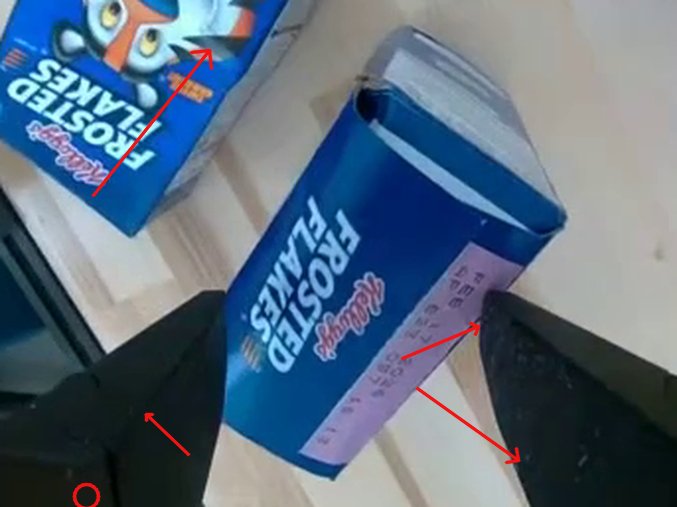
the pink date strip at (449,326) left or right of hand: right
